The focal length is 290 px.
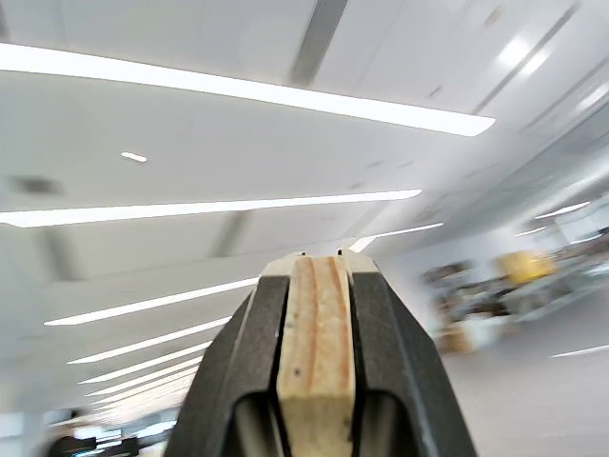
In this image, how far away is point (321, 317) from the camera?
0.220ft

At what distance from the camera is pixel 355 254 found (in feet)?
0.271

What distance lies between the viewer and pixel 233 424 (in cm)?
5.5

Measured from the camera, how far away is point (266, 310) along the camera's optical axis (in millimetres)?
68

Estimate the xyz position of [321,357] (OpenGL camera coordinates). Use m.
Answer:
(0.001, -0.025, -0.062)

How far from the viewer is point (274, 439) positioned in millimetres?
60

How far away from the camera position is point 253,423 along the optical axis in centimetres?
5.8

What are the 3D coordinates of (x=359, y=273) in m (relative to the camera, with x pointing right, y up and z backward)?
(0.011, -0.008, -0.075)

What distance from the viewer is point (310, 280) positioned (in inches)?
2.95

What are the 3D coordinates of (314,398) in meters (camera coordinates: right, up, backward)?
(0.000, -0.031, -0.057)

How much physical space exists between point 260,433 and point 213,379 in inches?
0.57

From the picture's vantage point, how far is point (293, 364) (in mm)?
61

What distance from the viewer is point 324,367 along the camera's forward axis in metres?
0.061

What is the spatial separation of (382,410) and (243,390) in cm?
2.7

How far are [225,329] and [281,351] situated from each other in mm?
15

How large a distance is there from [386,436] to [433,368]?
16mm

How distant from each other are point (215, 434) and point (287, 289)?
0.033 m
